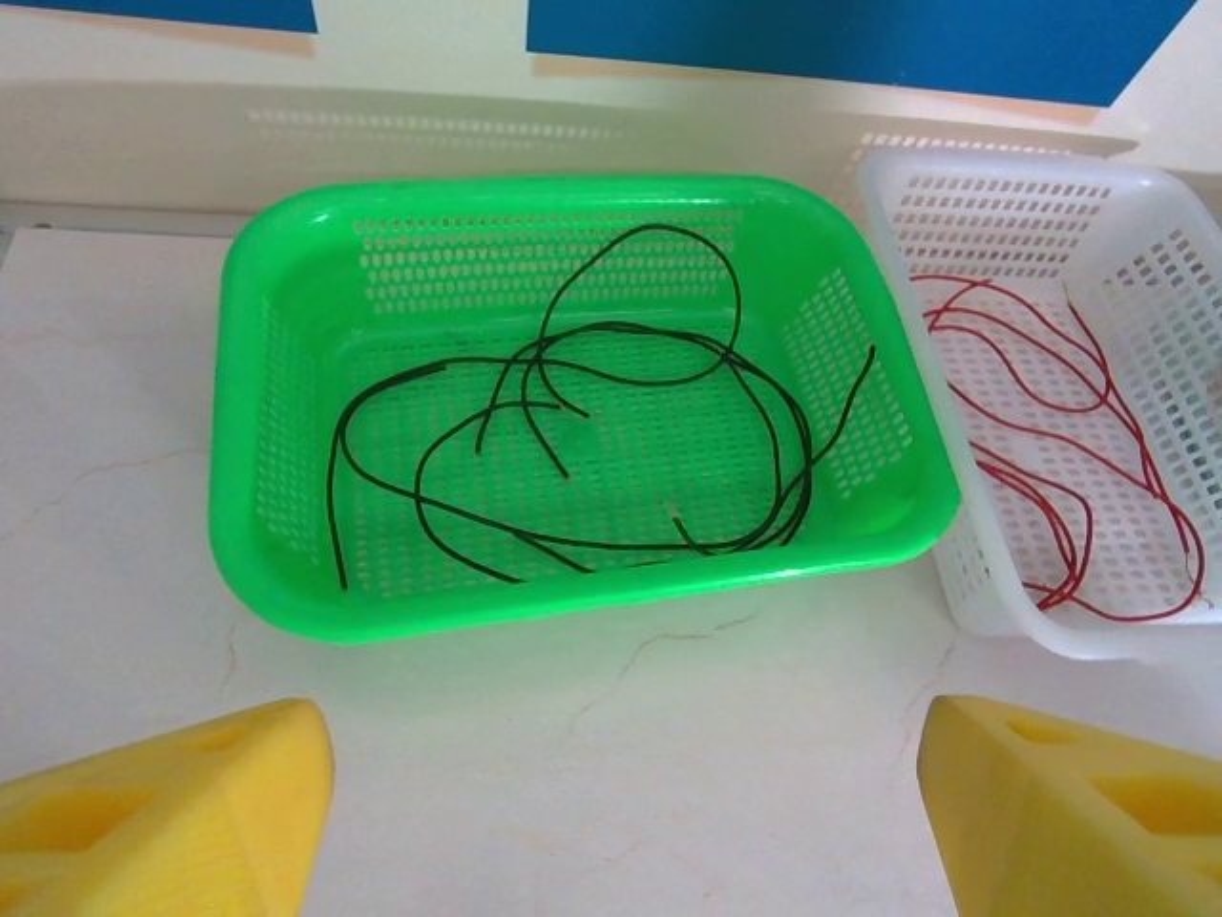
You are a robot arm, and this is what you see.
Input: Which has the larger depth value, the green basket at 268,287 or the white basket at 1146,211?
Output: the white basket
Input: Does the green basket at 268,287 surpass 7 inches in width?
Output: yes
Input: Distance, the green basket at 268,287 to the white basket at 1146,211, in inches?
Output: 23.7 inches
